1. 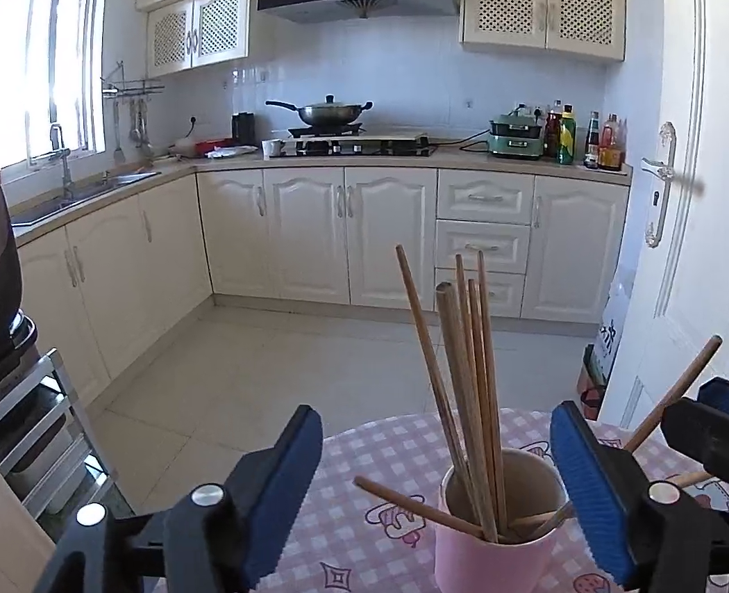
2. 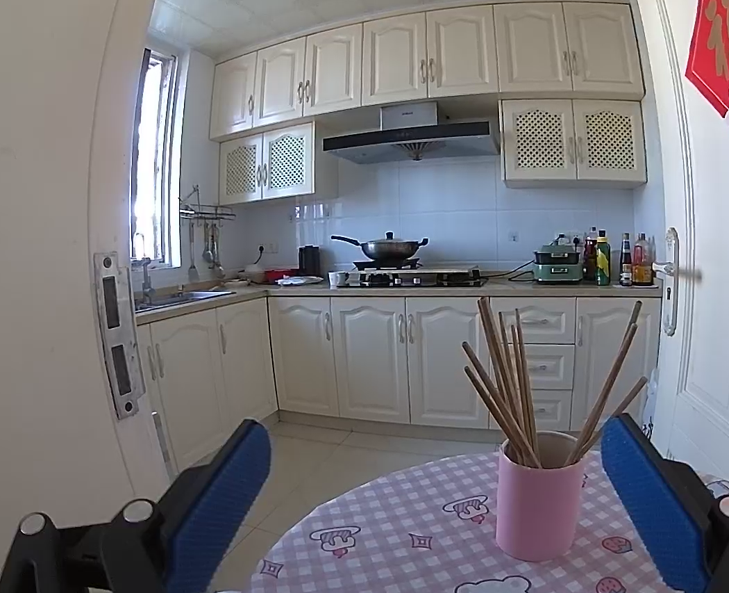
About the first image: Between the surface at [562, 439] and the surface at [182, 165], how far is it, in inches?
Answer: Somewhere around 89.5 in.
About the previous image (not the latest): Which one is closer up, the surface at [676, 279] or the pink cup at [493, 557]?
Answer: Should be the pink cup at [493, 557].
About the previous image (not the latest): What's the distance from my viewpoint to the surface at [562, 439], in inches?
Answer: The depth is 4.1 in.
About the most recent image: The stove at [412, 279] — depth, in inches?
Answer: Approximately 86.6 in.
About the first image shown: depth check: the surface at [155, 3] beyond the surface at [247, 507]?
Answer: Yes.
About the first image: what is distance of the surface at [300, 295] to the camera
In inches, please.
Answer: Around 85.3 in.
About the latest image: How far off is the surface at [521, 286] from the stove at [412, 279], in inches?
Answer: It's about 22.0 in.
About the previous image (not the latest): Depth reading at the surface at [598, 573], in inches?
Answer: That's 9.9 in.
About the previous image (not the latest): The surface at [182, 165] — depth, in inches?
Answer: About 79.2 in from the camera.
